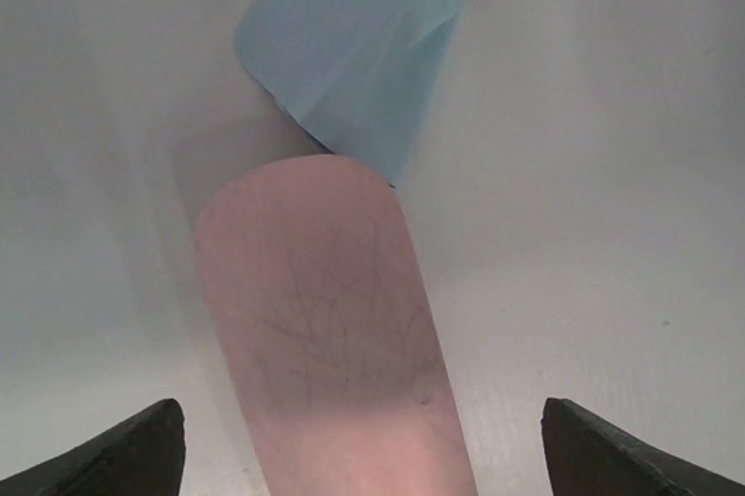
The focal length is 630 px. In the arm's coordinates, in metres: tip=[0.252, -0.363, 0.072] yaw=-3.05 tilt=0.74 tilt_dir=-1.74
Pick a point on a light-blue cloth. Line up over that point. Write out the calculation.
Light-blue cloth: at (342, 47)
Where the gripper would land: (343, 391)
Error right in the image ≈ 0.005 m
Error up in the image ≈ 0.094 m
Image right, in the arm's axes = (cos(yaw), sin(yaw)) = (cos(-3.05), sin(-3.05)) = (-0.996, -0.091)
Image up, in the arm's axes = (-sin(yaw), cos(yaw)) = (0.091, -0.996)
Move = error right × image right + error up × image up = 0.005 × (-0.996, -0.091) + 0.094 × (0.091, -0.996) = (0.004, -0.094) m
Target = tip + move = (0.252, -0.363) + (0.004, -0.094) = (0.256, -0.457) m
Distance to move = √(0.004² + (-0.094)²) = 0.094 m
Lined up before the move (within 0.02 m)? 0.094 ≥ 0.02, so no
